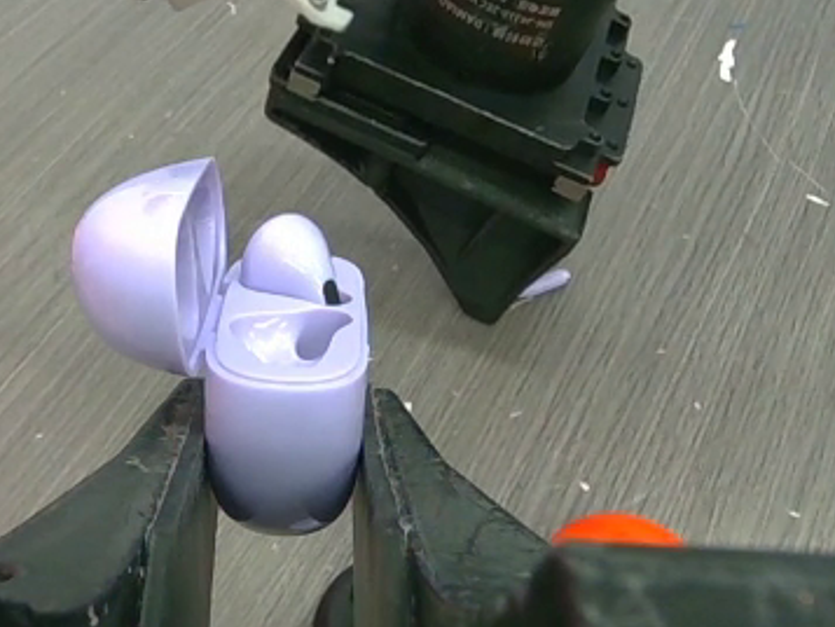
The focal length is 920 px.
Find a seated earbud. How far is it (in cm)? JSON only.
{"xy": [291, 256], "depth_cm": 12.9}
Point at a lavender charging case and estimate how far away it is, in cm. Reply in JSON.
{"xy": [286, 401], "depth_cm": 10.5}
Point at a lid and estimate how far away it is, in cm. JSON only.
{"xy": [146, 267], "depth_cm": 11.0}
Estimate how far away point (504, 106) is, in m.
0.248
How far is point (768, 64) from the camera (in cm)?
40.3
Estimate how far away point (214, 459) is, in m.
0.113
